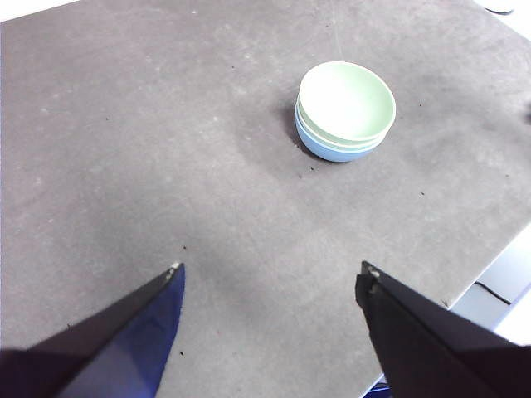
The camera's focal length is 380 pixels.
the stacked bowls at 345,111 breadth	14.8 centimetres
